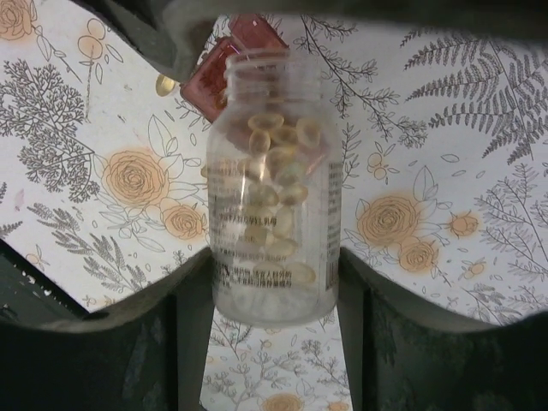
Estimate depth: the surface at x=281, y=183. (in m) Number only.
0.107
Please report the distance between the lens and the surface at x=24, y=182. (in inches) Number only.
8.4
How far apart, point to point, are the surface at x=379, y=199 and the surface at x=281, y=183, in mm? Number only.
139
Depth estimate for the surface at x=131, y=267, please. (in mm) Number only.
246
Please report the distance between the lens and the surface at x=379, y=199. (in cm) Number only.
22.8
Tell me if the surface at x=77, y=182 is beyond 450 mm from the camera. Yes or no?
no
